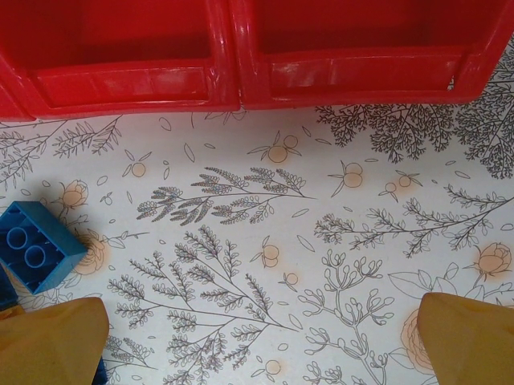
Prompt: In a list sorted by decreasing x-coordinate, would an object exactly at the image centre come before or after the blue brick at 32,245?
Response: Before.

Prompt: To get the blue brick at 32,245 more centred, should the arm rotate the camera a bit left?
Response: Yes.

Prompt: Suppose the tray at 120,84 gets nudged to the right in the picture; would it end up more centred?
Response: Yes.

